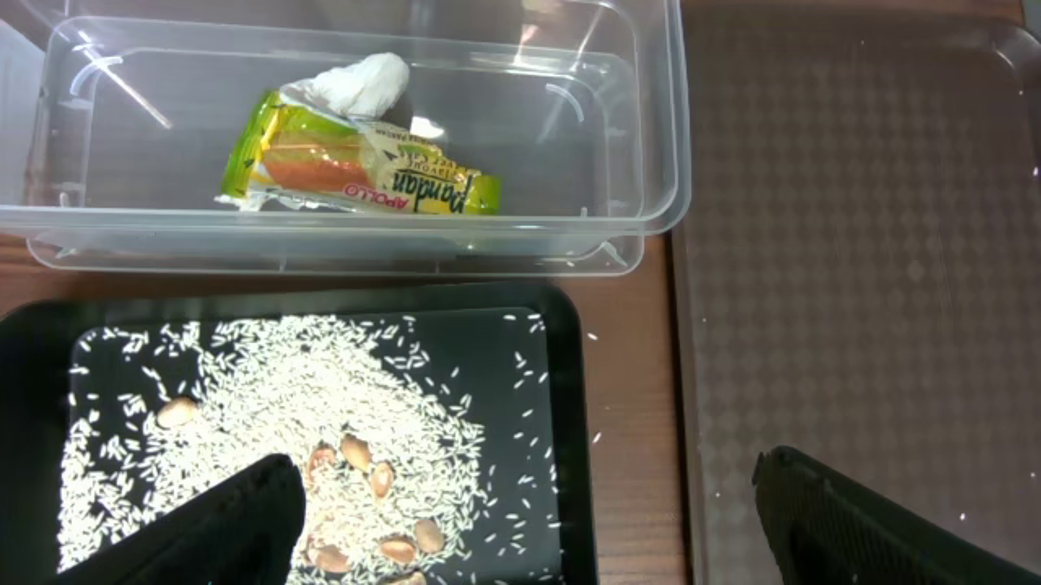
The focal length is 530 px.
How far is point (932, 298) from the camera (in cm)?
34.7
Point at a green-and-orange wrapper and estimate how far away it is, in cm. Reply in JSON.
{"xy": [352, 163], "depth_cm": 27.3}
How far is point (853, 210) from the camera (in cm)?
34.6
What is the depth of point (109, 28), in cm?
28.5
